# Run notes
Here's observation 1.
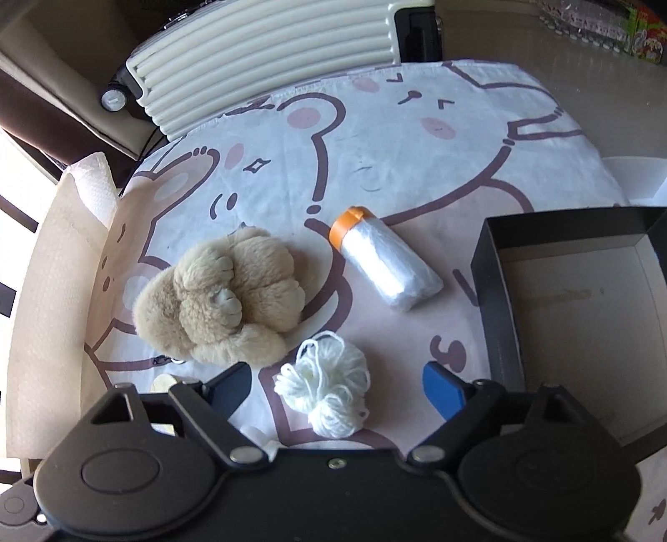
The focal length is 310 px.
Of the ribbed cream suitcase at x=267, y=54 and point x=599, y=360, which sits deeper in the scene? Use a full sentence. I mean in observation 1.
Between the ribbed cream suitcase at x=267, y=54 and point x=599, y=360, the object deeper in the scene is the ribbed cream suitcase at x=267, y=54.
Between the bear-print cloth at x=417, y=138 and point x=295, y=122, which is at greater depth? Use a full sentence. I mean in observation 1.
Ranking the bear-print cloth at x=417, y=138 and point x=295, y=122 by depth, the farther comes out as point x=295, y=122.
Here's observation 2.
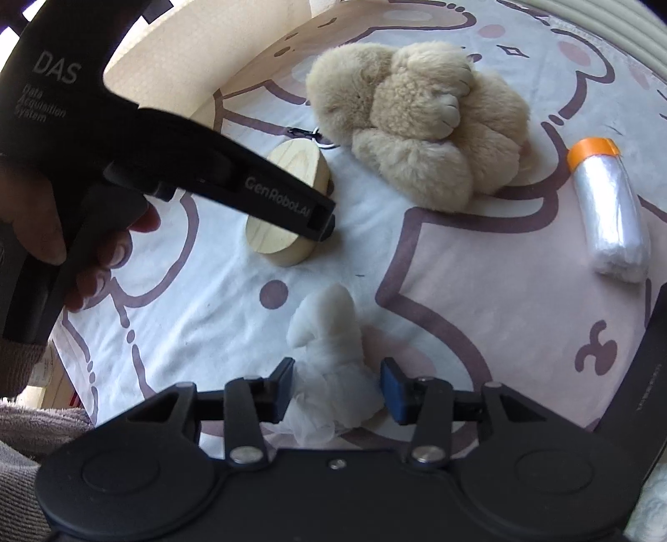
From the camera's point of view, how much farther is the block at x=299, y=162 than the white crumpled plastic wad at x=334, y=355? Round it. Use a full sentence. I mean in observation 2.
Behind the white crumpled plastic wad at x=334, y=355, at a greater camera distance, sits the block at x=299, y=162, by 0.07m.
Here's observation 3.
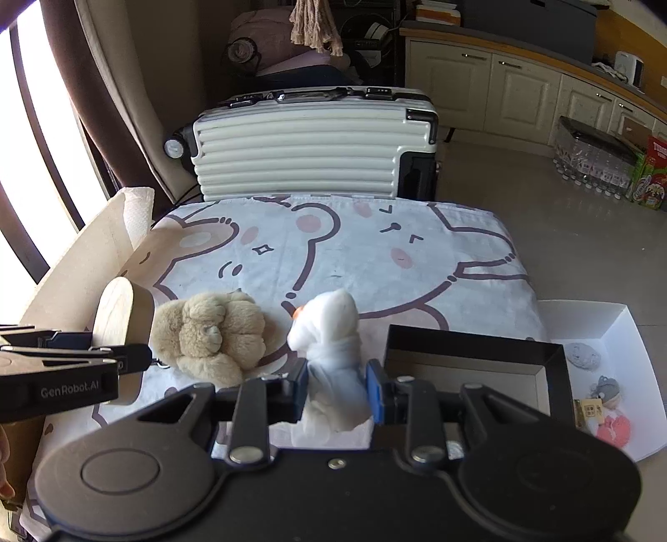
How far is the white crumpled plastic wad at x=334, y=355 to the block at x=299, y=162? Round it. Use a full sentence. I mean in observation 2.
distance from the white crumpled plastic wad at x=334, y=355 to the block at x=299, y=162 is roughly 0.14m
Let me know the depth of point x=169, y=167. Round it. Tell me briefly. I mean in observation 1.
Point x=169, y=167 lies at roughly 0.41m from the camera.
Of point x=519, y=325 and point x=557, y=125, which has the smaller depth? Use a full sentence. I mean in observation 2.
Comparing how far point x=519, y=325 and point x=557, y=125 are from the camera, the nearer is point x=519, y=325.
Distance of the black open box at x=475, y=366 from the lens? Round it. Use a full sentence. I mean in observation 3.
The range from the camera to the black open box at x=475, y=366 is 0.33m.
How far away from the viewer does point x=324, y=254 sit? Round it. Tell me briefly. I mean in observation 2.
Point x=324, y=254 has a depth from the camera of 0.20m.
